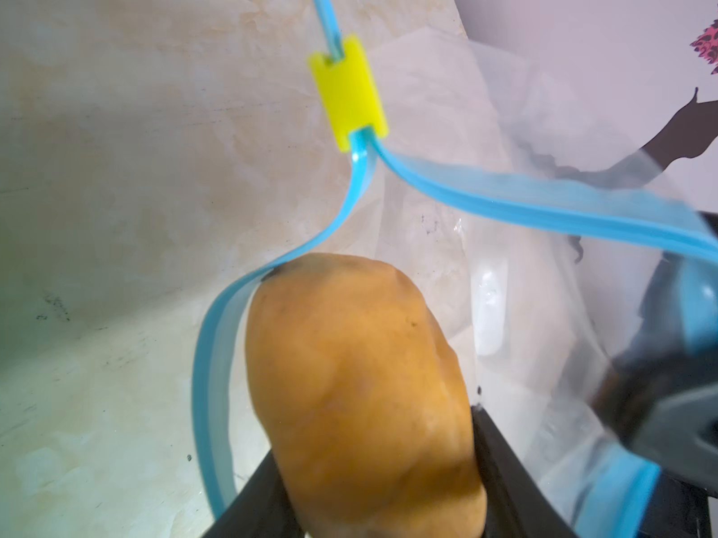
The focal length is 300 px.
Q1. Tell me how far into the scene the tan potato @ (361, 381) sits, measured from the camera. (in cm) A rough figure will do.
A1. 6 centimeters

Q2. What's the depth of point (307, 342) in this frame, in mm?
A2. 63 millimeters

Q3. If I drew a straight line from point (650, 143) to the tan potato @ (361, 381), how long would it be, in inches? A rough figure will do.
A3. 23 inches

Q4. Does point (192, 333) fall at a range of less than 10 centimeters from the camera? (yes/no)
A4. no

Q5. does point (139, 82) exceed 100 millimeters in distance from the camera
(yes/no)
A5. yes

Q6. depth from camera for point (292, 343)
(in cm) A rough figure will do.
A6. 6 centimeters

